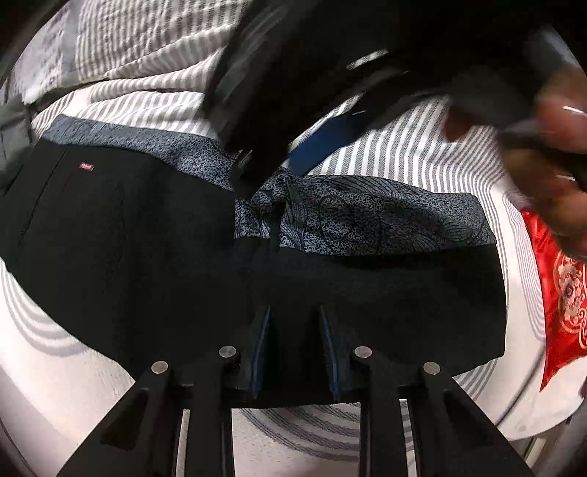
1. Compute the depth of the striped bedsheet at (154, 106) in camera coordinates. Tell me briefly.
7.5 in, roughly.
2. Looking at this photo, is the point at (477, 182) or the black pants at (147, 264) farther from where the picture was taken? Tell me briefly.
Farther: the point at (477, 182)
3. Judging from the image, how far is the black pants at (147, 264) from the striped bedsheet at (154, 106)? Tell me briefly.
Somewhere around 7.7 in.
